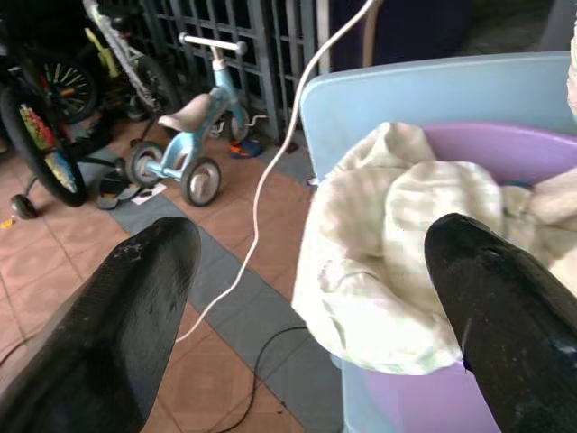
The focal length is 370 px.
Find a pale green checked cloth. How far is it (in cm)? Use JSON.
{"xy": [365, 298], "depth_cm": 26.4}
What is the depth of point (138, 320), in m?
0.064
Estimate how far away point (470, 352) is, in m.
0.081
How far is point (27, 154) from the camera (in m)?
1.072
